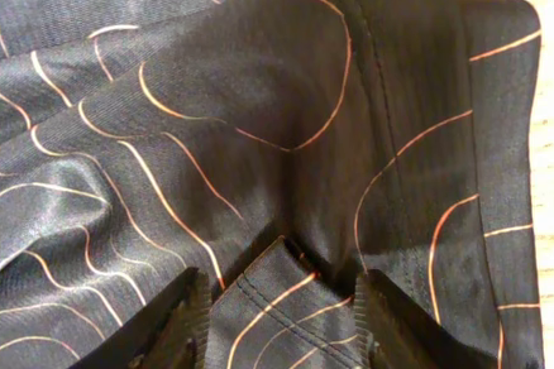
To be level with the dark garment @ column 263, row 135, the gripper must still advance 2.1 centimeters.
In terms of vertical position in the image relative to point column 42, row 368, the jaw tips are further up.
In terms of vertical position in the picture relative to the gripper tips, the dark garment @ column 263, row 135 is further up.
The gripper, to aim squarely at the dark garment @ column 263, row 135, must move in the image up.
